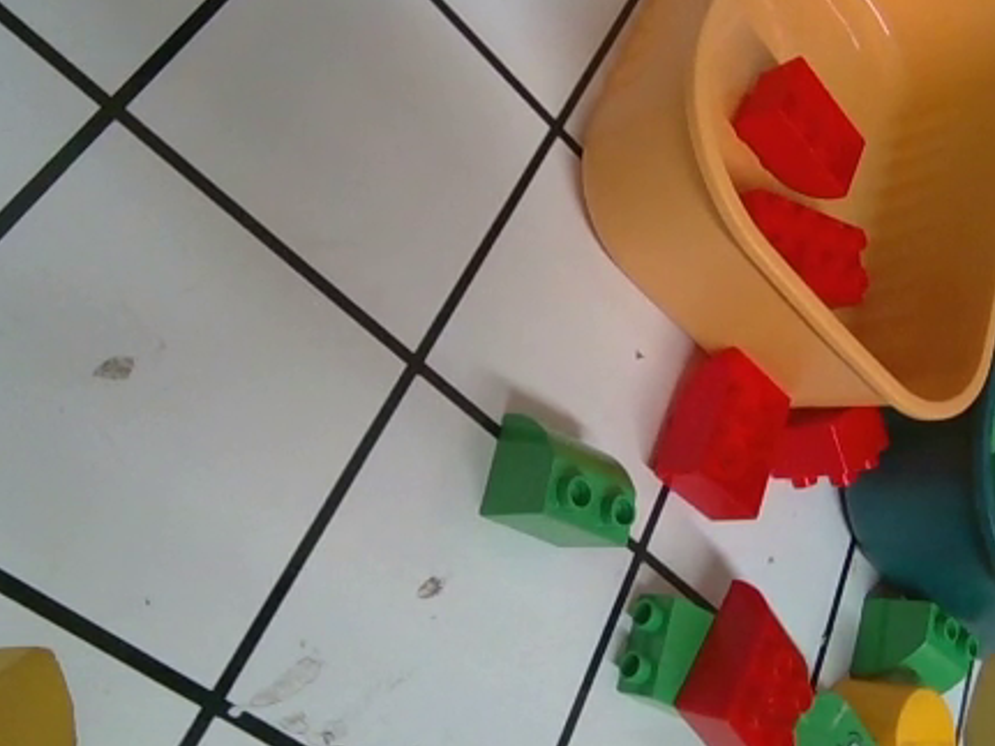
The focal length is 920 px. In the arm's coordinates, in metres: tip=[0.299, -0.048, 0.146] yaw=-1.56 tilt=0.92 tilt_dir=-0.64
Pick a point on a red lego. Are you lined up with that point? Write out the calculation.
Red lego: at (790, 116)
Spot straight below the gripper: (127, 628)
Offset right in the image ≈ 0.214 m
Offset up in the image ≈ 0.180 m
Image right, in the arm's axes = (cos(yaw), sin(yaw)) = (cos(-1.56), sin(-1.56)) = (0.011, -1.000)
Image up, in the arm's axes = (-sin(yaw), cos(yaw)) = (1.000, 0.011)
Move = offset right * image right + offset up * image up = 0.214 * (0.011, -1.000) + 0.180 * (1.000, 0.011) = (0.182, -0.212) m
Goal = tip + move = (0.299, -0.048) + (0.182, -0.212) = (0.481, -0.260) m
Distance to move = sqrt(0.182^2 + (-0.212)^2) = 0.279 m
Lined up (within 0.02 m)? 0.279 >= 0.02, so no
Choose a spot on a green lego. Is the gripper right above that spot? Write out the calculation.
Green lego: at (552, 490)
Spot straight below the gripper: (127, 628)
Offset right in the image ≈ 0.095 m
Offset up in the image ≈ 0.034 m
Image right, in the arm's axes = (cos(yaw), sin(yaw)) = (cos(-1.56), sin(-1.56)) = (0.011, -1.000)
Image up, in the arm's axes = (-sin(yaw), cos(yaw)) = (1.000, 0.011)
Move = offset right * image right + offset up * image up = 0.095 * (0.011, -1.000) + 0.034 * (1.000, 0.011) = (0.035, -0.095) m
Goal = tip + move = (0.299, -0.048) + (0.035, -0.095) = (0.334, -0.143) m
Distance to move = sqrt(0.035^2 + (-0.095)^2) = 0.101 m
Lined up (within 0.02 m)? 0.101 >= 0.02, so no
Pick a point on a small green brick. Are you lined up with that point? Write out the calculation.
Small green brick: at (666, 636)
Spot straight below the gripper: (127, 628)
Offset right in the image ≈ 0.151 m
Offset up in the image ≈ -0.007 m
Image right, in the arm's axes = (cos(yaw), sin(yaw)) = (cos(-1.56), sin(-1.56)) = (0.011, -1.000)
Image up, in the arm's axes = (-sin(yaw), cos(yaw)) = (1.000, 0.011)
Move = offset right * image right + offset up * image up = 0.151 * (0.011, -1.000) + (-0.007) * (1.000, 0.011) = (-0.005, -0.151) m
Goal = tip + move = (0.299, -0.048) + (-0.005, -0.151) = (0.294, -0.199) m
Distance to move = sqrt((-0.005)^2 + (-0.151)^2) = 0.151 m
Lined up (within 0.02 m)? 0.151 >= 0.02, so no
